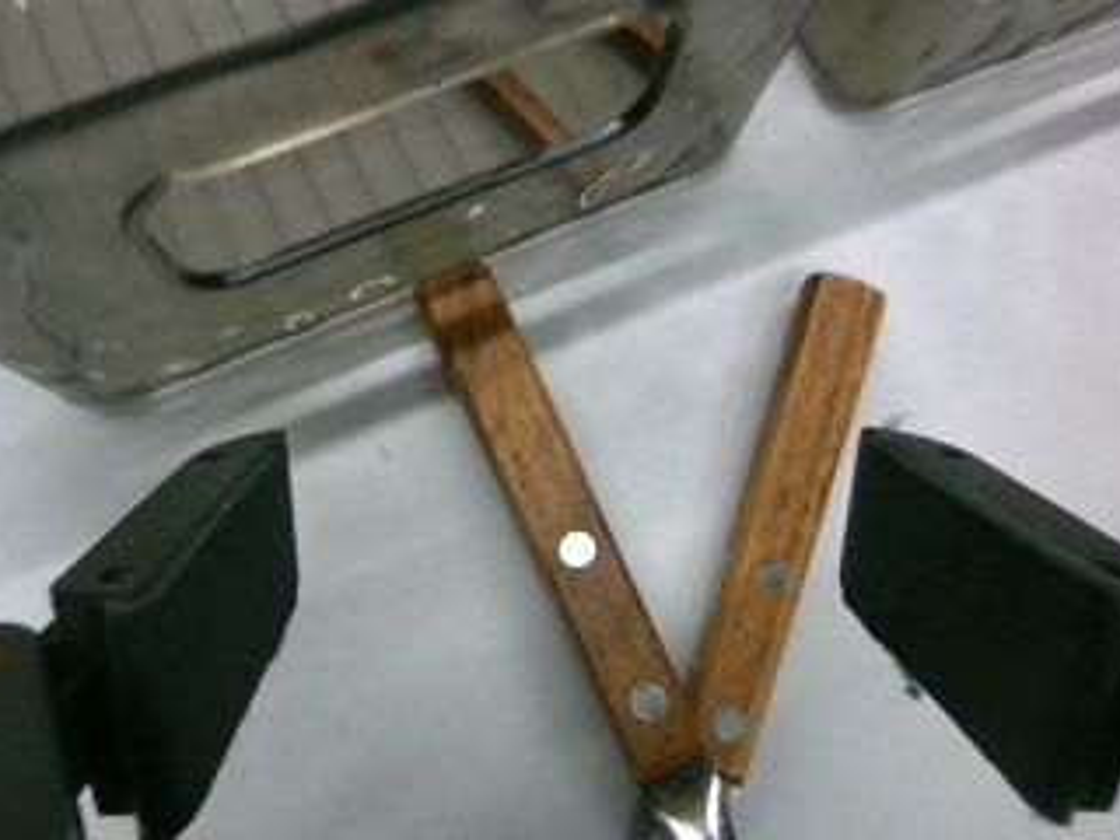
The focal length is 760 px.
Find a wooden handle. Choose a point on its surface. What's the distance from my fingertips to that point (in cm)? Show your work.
Where the fingertips would meet: at (575, 470), depth ~ 11.4 cm
Wooden handle: at (463, 306), depth ~ 14.8 cm
Forward = object depth - fingertip depth = 14.8 - 11.4 = 3.4 cm
Right of the fingertips ~ -1.9 cm
Down from the fingertips ~ -3.0 cm
Distance = sqrt(forward**2 + right**2 + down**2) = sqrt(3.4**2 + (-1.9)**2 + (-3.0)**2) = 4.9 cm
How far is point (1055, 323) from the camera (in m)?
0.16
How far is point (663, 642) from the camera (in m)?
0.14
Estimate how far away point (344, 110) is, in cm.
9.7
